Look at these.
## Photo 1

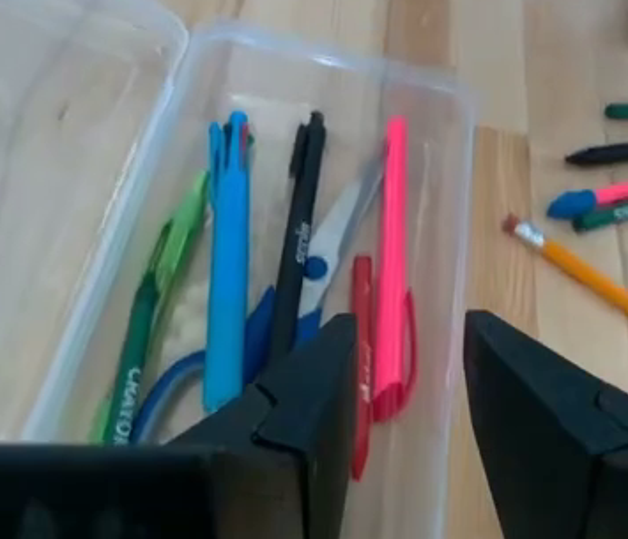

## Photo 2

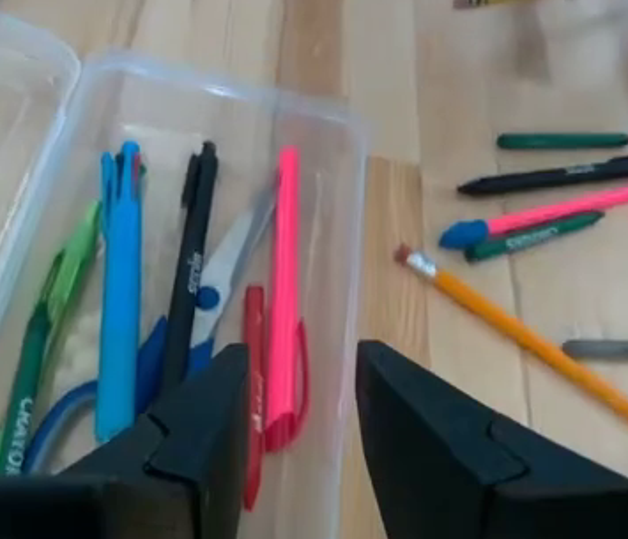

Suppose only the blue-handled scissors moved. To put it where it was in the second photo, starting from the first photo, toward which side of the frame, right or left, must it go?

left

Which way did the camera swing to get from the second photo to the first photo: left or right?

left

